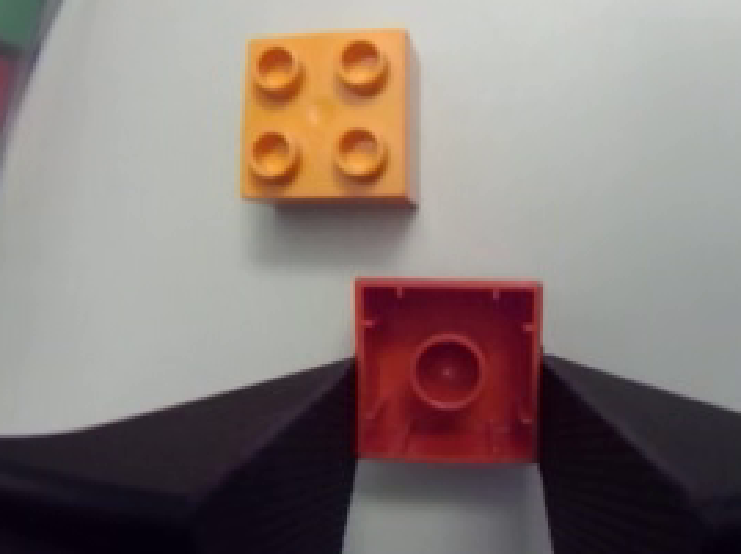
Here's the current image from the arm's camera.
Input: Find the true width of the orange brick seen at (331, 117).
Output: Roughly 3.2 cm
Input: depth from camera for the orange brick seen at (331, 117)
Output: Roughly 11.1 cm
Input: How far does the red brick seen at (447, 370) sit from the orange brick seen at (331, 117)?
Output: Roughly 5.0 cm
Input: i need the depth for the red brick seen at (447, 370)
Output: Roughly 10.6 cm
